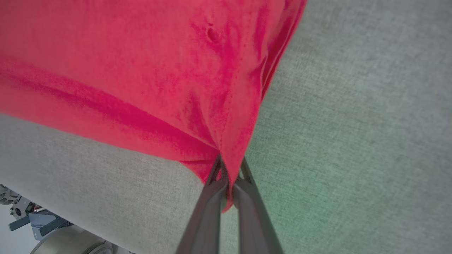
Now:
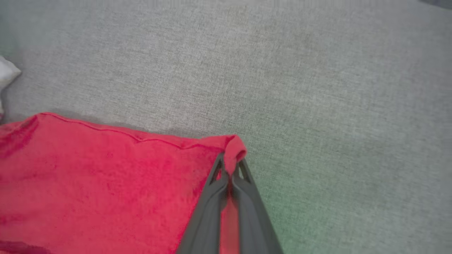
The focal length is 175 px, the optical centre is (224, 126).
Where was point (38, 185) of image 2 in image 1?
out of view
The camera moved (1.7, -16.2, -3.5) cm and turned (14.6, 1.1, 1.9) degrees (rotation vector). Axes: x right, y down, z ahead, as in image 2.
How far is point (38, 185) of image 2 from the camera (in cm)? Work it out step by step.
Match in image 1: out of view, so can't triangulate
Estimated depth ≈ 13.4 cm
